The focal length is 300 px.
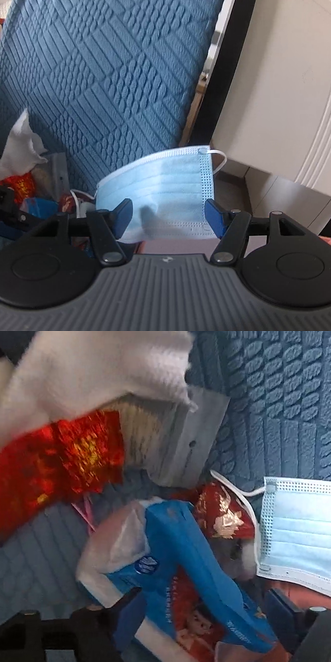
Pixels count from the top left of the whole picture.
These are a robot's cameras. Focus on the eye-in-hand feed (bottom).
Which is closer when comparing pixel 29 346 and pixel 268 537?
pixel 29 346

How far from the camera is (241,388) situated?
0.18m

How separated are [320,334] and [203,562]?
5.88 inches

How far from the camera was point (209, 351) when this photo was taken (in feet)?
0.54

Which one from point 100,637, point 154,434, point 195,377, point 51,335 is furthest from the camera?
point 154,434

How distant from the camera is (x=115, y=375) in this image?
0.17 meters

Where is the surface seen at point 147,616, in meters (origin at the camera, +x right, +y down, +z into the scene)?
(-0.013, 0.075, 0.181)

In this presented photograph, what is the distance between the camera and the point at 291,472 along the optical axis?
21.4cm

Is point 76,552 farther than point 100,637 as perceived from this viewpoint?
Yes

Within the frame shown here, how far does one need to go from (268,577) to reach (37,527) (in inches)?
6.47

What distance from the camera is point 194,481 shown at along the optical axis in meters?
0.23

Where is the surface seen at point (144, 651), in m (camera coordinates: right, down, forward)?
(-0.017, 0.102, 0.183)

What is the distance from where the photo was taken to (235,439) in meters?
0.21

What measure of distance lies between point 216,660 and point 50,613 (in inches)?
4.46

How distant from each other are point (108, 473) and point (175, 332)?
0.332 feet

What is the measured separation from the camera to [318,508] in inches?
8.13

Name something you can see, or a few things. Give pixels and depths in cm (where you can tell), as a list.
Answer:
- white paper towel [111,341]: 15.4 cm
- red foil packet [47,465]: 17.5 cm
- blue tissue pack [191,593]: 18.8 cm
- small red pouch [223,513]: 20.5 cm
- clear zip bag [183,440]

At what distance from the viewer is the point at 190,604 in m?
0.19
